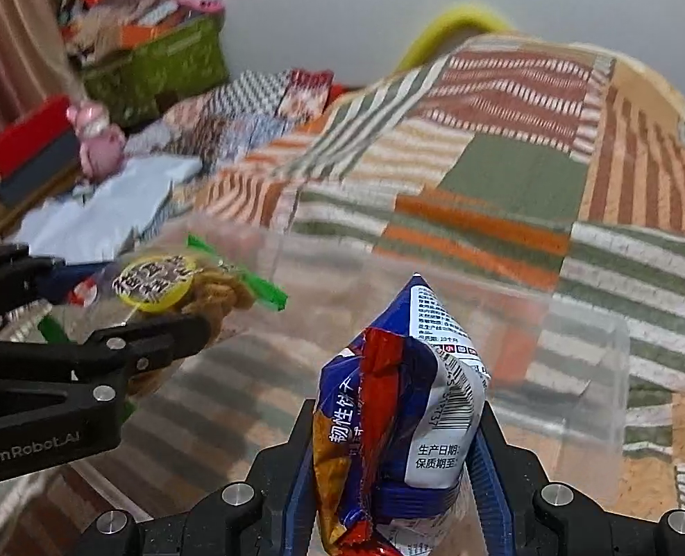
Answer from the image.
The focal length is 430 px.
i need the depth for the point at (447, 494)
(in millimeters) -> Close to 95 mm.
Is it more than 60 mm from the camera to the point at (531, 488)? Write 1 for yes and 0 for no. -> 1
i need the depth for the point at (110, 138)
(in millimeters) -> It's 912 mm away.
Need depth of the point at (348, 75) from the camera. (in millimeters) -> 1496 mm, roughly.
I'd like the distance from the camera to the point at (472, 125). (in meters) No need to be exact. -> 0.38 m or so.
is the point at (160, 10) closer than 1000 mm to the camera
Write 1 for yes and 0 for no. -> 0
